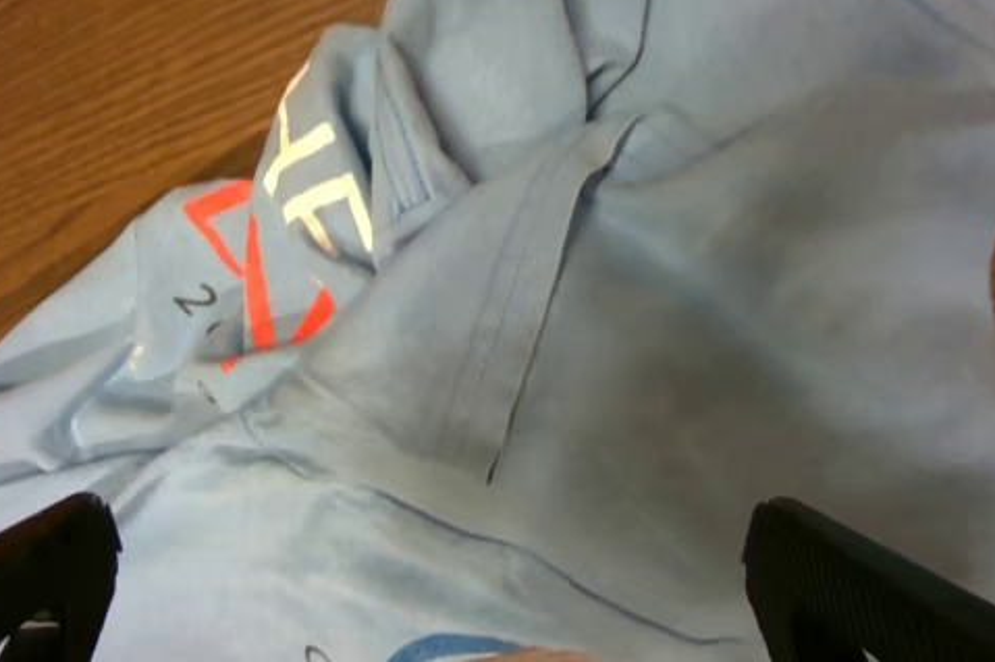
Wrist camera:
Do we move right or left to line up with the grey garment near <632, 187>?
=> Right
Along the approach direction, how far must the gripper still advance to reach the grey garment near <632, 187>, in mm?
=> ~106 millimeters
